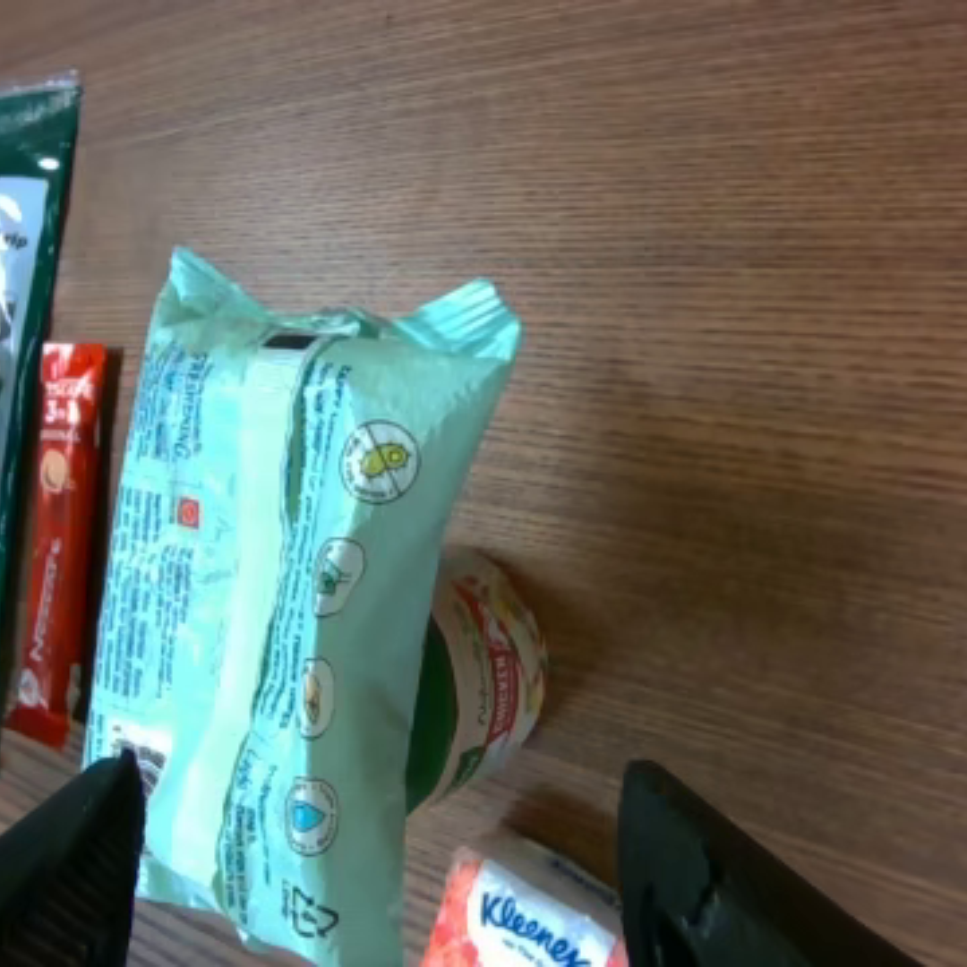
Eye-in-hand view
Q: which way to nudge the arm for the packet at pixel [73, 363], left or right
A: left
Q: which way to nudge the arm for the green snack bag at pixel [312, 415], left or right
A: left
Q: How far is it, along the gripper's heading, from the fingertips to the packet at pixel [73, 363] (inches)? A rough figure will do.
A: ~10 inches
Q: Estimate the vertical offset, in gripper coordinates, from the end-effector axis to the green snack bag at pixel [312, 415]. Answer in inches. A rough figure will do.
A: up: 1 inch
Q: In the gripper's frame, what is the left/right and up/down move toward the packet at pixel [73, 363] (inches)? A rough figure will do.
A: left: 5 inches, down: 1 inch
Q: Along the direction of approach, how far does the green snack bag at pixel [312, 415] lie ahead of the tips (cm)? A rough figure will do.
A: ~6 centimeters
